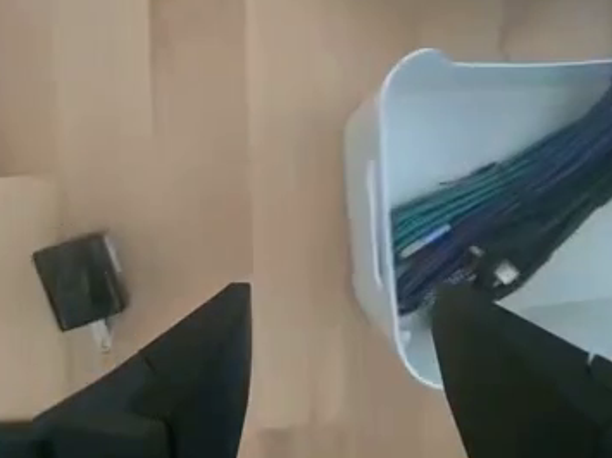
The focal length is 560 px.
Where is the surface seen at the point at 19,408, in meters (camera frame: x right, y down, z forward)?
(-0.138, 0.087, 0.263)

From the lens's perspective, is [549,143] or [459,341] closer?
[459,341]

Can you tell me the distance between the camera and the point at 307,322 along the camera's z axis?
11.61 inches

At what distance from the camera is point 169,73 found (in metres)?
0.273

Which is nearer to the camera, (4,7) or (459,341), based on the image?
(459,341)

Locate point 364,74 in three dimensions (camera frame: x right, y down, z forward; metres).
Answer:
(0.031, -0.081, 0.296)

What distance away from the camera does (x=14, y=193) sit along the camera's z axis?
259 mm

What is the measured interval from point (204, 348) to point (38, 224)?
219mm

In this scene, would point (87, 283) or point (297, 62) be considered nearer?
point (87, 283)

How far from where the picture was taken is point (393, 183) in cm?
29.9

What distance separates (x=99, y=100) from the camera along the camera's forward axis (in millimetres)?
266

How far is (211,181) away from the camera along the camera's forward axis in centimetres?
28.0

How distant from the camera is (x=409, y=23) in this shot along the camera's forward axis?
0.987 ft

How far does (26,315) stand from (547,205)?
0.260m

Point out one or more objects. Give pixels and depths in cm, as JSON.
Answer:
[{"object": "small black block", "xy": [80, 281], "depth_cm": 24.1}, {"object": "white bin", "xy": [592, 190], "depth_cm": 28.2}]

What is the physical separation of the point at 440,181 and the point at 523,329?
0.228m

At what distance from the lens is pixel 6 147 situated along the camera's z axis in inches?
10.11

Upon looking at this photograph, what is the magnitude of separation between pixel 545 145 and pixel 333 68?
118mm
